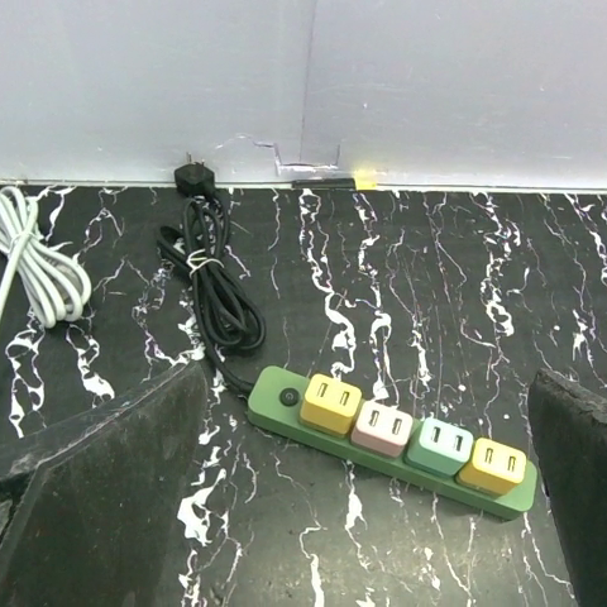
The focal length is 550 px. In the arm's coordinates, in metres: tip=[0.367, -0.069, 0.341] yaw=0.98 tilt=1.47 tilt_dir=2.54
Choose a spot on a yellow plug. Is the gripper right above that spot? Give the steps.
Yellow plug: pixel (334, 397)
Spot straight below the gripper: (287, 565)
Error right in the picture ≈ 0.021 m
Error up in the picture ≈ 0.105 m
Picture right, in the arm's axes = (cos(yaw), sin(yaw)) = (cos(0.98), sin(0.98)) = (0.557, 0.830)
Picture up, in the arm's axes = (-sin(yaw), cos(yaw)) = (-0.830, 0.557)
Move = error right · picture right + error up · picture up = 0.021 · (0.557, 0.830) + 0.105 · (-0.830, 0.557) = (-0.075, 0.076) m
Goal = tip + move = (0.367, -0.069) + (-0.075, 0.076) = (0.292, 0.007) m
Length of the move = √((-0.075)² + 0.076²) = 0.107 m
Lined up (within 0.02 m)? 0.107 ≥ 0.02, so no
